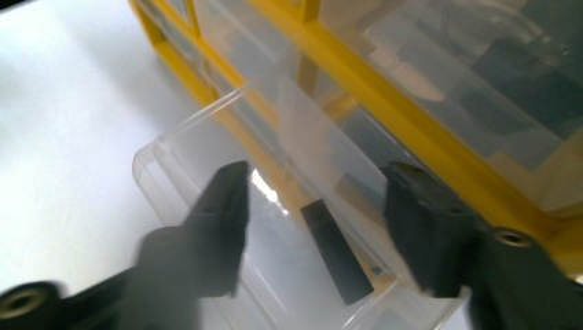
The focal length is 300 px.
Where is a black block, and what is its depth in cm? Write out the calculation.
Location: (337, 250)
Endpoints: (312, 202), (360, 298)
Apparent size = √((360 − 312)² + (298 − 202)²) = 107 px
Real size ≈ 5.9 cm
Distance from the camera = focal length × real size / apparent size = 300 × 5.9 / 107 = 16.5 cm
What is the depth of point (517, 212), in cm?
9.9
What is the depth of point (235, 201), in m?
0.081
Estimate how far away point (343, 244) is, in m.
0.174
